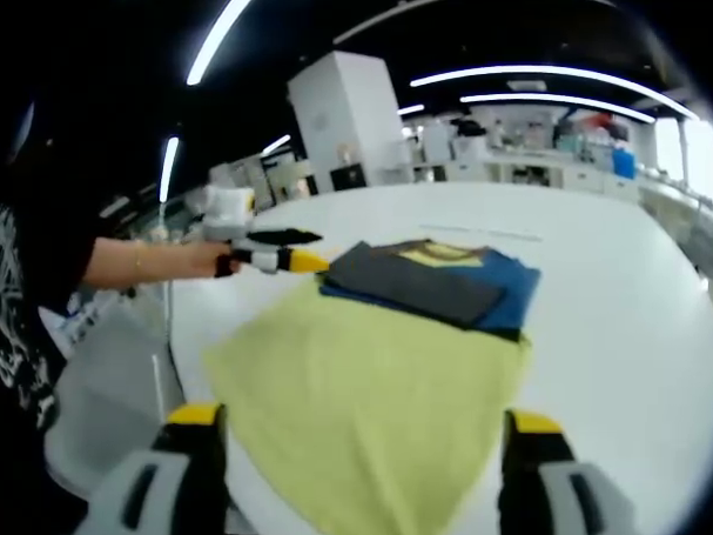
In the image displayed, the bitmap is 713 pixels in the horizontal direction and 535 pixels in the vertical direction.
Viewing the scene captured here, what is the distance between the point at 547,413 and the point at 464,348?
0.102m

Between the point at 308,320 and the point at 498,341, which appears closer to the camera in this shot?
the point at 498,341

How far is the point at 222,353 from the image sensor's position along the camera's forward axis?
31.4 cm

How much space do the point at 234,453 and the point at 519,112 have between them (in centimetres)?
604.4

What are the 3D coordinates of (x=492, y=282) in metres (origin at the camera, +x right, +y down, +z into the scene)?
(0.165, 0.015, 0.270)

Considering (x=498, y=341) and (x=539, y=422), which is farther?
(x=498, y=341)

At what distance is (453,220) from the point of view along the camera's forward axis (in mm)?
458

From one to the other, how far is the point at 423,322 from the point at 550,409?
0.159 meters

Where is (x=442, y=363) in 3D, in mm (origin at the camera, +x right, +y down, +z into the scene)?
(77, 85, 201)

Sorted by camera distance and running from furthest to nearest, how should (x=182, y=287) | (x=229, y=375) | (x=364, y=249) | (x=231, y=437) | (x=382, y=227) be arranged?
(x=182, y=287) > (x=382, y=227) > (x=364, y=249) > (x=229, y=375) > (x=231, y=437)

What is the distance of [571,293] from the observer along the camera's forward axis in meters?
0.207

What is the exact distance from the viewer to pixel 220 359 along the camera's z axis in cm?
30.4

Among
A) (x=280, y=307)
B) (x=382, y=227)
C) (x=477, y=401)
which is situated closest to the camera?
(x=477, y=401)

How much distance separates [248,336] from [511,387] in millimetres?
336

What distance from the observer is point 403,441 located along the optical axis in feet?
0.488

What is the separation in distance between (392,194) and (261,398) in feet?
2.218

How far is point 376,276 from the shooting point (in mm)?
352

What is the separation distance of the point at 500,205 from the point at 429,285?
317 millimetres

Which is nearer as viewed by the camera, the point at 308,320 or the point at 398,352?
the point at 398,352

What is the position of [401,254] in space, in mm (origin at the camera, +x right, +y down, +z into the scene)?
(71, -21, 391)

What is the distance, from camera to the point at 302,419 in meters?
0.191

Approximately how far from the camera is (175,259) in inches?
11.31

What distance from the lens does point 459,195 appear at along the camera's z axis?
578mm
